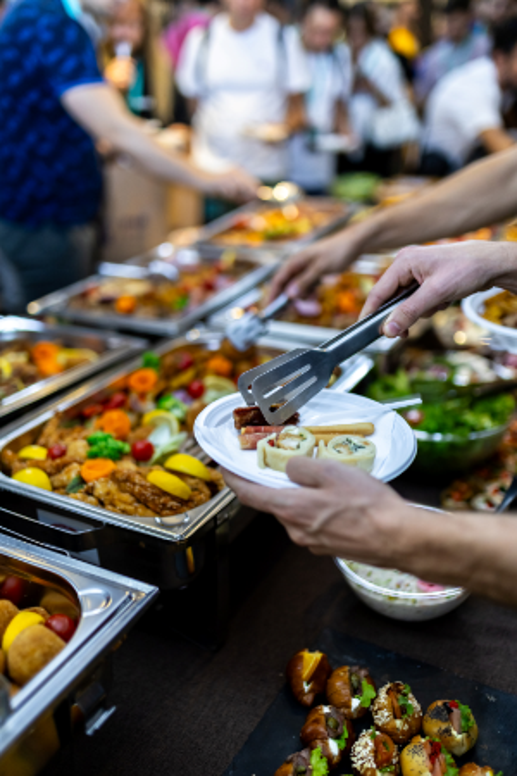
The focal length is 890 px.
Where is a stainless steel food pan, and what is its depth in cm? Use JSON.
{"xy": [150, 323], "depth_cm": 155.3}
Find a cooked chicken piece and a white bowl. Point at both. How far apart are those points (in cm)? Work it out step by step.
Cooked chicken piece: at (147, 492), depth: about 100.4 cm
White bowl: at (402, 599), depth: about 98.8 cm
Gap across the image: about 30.8 cm
Depth gap = 100.4 - 98.8 = 1.6 cm
Distance = sqrt(gap across the image^2 + depth gap^2) = sqrt(30.8^2 + 1.6^2) = 30.8 cm
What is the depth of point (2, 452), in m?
1.129
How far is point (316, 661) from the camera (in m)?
0.914
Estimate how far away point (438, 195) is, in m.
1.244
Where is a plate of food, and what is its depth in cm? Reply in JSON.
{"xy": [307, 437], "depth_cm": 84.3}
